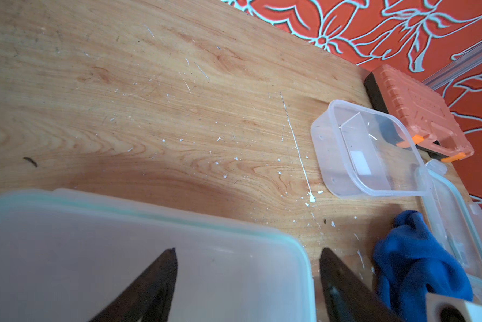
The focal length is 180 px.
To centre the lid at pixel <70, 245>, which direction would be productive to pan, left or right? left
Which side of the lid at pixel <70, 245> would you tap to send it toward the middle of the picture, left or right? left
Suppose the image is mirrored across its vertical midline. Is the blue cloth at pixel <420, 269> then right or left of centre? left
